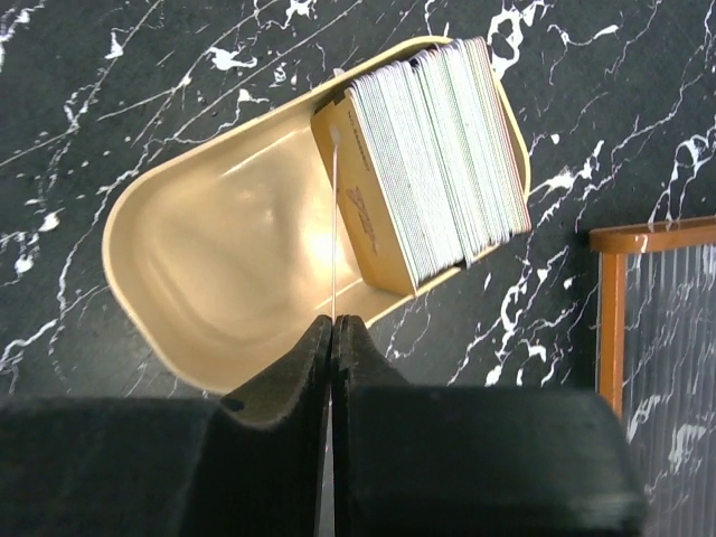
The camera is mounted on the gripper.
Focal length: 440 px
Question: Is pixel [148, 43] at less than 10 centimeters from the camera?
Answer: nope

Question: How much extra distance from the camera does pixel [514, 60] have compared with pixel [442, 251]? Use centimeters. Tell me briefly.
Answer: The front-to-back separation from pixel [442, 251] back to pixel [514, 60] is 6.3 centimeters.

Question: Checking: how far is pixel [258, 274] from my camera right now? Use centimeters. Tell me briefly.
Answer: The camera is separated from pixel [258, 274] by 22.2 centimeters.

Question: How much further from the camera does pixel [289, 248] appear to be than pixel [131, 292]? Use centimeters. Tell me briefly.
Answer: The depth of pixel [289, 248] exceeds that of pixel [131, 292] by 4.9 centimeters.

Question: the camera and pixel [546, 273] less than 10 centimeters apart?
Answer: nope

